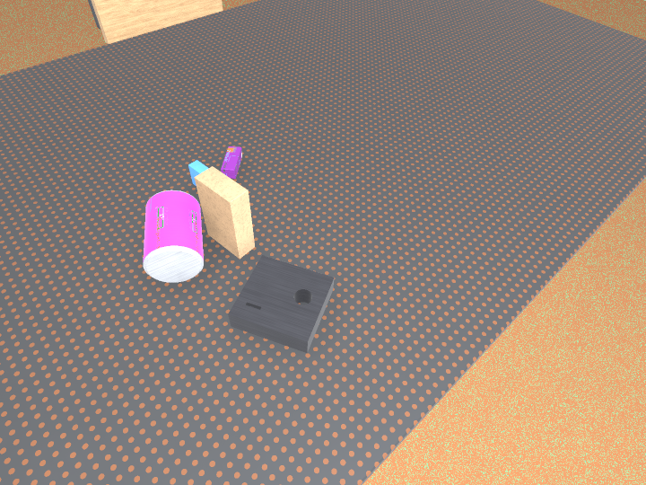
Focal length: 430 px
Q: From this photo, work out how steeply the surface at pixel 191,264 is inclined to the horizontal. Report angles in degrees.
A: 90
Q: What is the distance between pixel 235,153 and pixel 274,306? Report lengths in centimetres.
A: 32.1
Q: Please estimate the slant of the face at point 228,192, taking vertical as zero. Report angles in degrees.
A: 90
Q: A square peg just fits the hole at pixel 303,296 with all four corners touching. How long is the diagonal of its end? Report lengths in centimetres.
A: 2.3
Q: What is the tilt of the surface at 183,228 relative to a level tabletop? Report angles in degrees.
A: 31
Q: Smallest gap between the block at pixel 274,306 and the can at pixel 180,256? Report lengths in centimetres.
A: 6.4
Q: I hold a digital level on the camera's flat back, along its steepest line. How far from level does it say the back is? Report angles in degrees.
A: 40
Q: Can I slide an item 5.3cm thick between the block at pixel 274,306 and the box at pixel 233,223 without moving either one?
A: no
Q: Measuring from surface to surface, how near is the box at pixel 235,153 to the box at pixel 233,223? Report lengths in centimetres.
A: 10.2
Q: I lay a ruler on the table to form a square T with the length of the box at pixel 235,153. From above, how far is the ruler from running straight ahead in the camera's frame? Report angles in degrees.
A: 86
